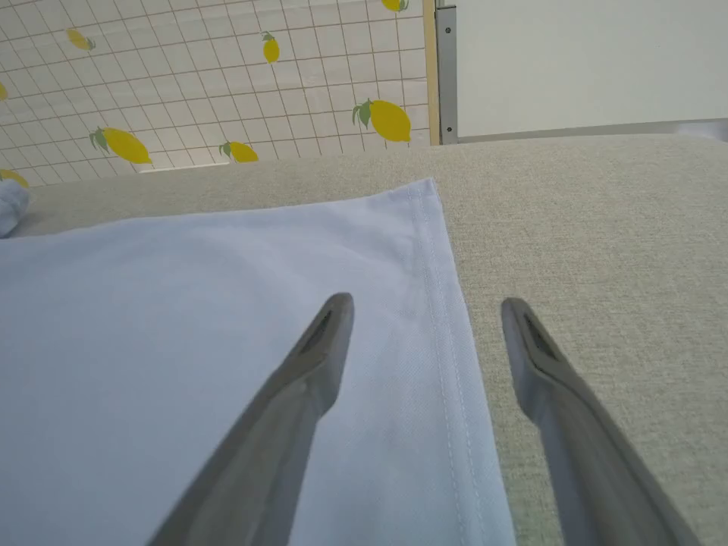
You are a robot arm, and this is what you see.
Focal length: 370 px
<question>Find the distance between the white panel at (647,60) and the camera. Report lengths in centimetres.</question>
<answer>The depth is 77.0 centimetres.</answer>
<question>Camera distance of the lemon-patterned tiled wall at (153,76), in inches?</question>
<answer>I'd say 30.3 inches.</answer>
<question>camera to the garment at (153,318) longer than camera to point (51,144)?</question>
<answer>No.</answer>
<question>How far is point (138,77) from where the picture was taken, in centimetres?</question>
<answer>I'd say 77.2 centimetres.</answer>
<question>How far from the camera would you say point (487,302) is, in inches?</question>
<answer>Maybe 6.5 inches.</answer>
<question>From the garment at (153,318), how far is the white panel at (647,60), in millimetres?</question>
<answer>Close to 1078 millimetres.</answer>
